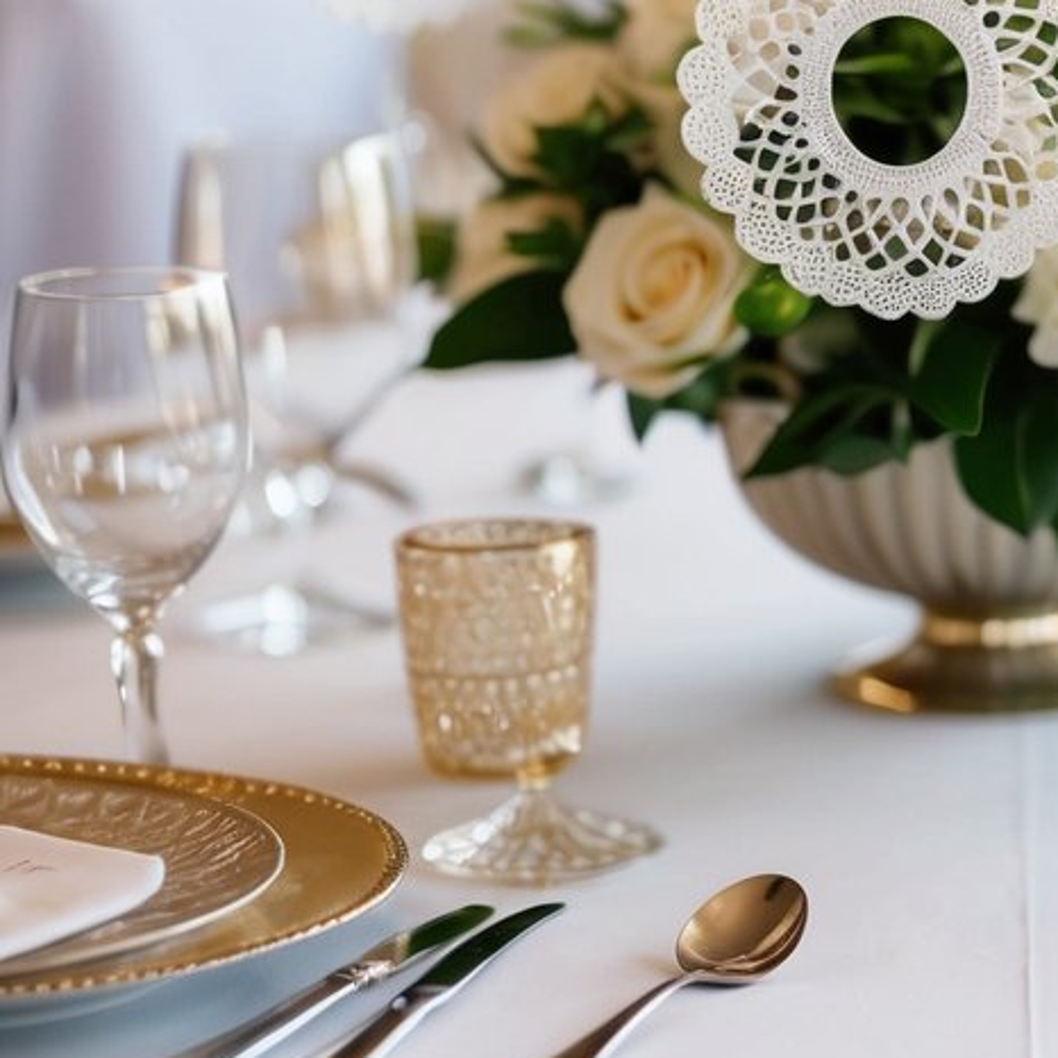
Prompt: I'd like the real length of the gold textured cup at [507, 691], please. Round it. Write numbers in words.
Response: Twelve centimetres.

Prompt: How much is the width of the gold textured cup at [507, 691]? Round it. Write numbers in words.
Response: Six centimetres.

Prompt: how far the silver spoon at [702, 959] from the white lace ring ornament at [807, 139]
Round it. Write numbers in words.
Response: Twenty-seven centimetres.

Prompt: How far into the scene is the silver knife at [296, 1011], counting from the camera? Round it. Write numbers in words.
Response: One hundred forty-two centimetres.

